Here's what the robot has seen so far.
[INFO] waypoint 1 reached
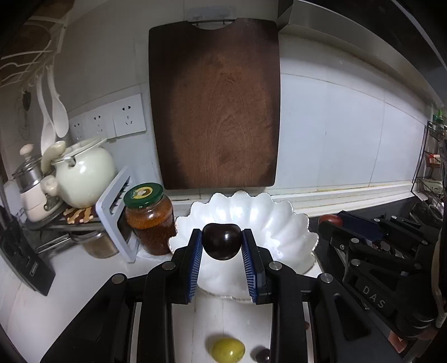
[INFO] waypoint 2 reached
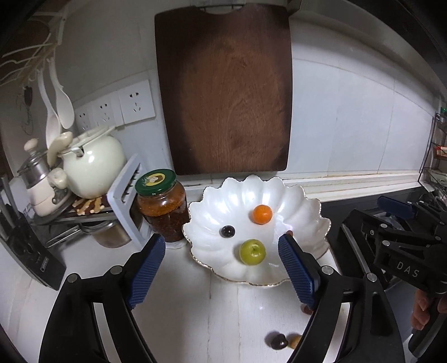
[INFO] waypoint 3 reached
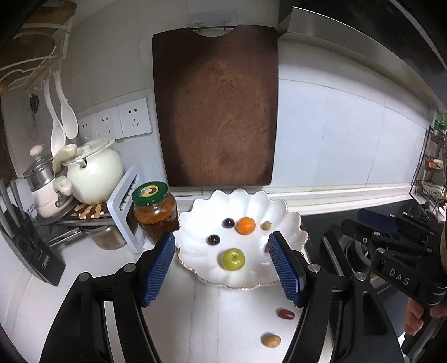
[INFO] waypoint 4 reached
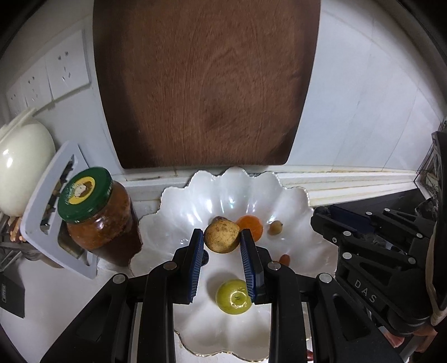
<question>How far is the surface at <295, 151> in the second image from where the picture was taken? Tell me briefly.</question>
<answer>39.8 cm from the camera.</answer>
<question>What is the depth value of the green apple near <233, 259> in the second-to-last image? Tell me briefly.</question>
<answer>Maybe 30.6 cm.</answer>
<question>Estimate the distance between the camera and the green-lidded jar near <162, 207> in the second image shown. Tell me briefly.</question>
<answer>29.5 cm or so.</answer>
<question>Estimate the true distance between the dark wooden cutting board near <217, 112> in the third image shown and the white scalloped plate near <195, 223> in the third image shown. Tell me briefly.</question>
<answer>About 26.0 cm, straight-line.</answer>
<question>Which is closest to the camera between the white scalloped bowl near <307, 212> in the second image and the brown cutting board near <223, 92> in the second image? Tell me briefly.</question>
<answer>The brown cutting board, I think.</answer>
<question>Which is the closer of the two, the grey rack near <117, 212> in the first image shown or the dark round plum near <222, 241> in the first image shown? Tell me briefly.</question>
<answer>The closer one is the dark round plum.</answer>
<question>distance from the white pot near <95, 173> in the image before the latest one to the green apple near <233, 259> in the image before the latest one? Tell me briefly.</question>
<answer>I get 33.5 cm.</answer>
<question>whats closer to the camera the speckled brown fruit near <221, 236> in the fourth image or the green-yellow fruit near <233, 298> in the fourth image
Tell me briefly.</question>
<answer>Should be the speckled brown fruit.</answer>
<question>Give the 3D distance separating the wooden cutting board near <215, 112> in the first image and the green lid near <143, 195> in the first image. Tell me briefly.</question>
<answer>It's about 21.1 cm.</answer>
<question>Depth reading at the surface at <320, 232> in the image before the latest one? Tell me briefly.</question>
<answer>Approximately 39.1 cm.</answer>
